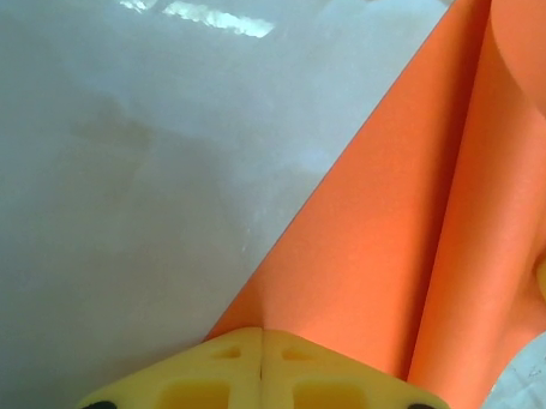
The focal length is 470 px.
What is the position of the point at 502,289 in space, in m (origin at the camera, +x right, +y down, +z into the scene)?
(0.051, 0.019, 0.107)

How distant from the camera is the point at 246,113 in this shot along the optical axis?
0.07 metres

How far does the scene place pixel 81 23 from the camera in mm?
52

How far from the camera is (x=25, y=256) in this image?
6.1 centimetres

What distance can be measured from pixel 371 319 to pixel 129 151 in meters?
0.07

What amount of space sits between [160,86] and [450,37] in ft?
0.18

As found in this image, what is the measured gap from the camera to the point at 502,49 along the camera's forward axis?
9.6cm

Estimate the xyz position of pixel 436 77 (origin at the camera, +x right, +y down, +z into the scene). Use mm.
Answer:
(31, -24, 89)

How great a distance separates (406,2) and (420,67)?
0.043 feet

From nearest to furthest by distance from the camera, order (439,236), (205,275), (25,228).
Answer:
(25,228) < (205,275) < (439,236)

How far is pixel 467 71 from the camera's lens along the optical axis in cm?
9.3

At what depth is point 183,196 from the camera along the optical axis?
0.07m

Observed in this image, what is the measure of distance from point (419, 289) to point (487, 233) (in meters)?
0.03

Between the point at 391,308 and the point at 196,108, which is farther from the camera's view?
the point at 391,308

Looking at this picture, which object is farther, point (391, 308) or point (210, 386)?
point (391, 308)

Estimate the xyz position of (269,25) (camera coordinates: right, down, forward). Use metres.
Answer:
(-0.001, -0.025, 0.065)

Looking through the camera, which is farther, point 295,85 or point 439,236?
point 439,236

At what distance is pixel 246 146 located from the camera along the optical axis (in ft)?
0.24

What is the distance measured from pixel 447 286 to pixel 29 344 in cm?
8.6

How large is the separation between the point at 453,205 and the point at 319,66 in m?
0.05

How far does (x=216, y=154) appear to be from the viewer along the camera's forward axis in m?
0.07

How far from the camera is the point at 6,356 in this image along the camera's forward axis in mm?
66

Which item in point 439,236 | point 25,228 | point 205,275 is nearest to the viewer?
point 25,228
